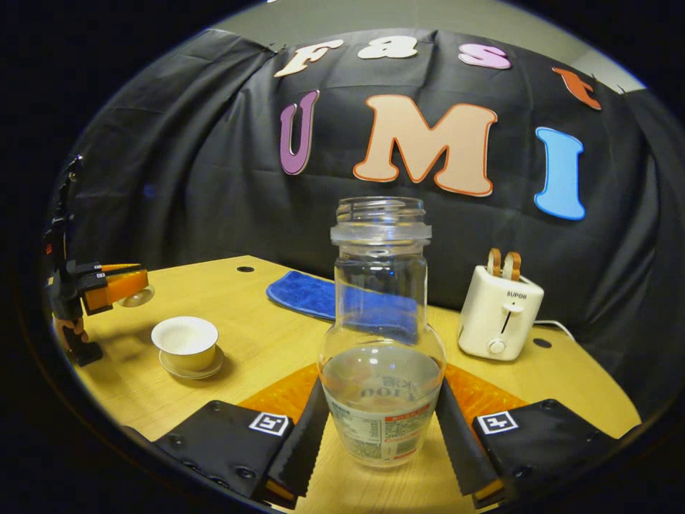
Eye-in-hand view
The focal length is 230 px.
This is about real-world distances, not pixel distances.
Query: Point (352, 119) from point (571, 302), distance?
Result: 89.1 cm.
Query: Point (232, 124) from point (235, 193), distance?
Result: 40.3 cm.
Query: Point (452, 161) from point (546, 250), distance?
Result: 35.6 cm.
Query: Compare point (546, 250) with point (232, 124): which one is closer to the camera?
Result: Point (546, 250).
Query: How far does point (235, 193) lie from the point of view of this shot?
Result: 80.4 cm.
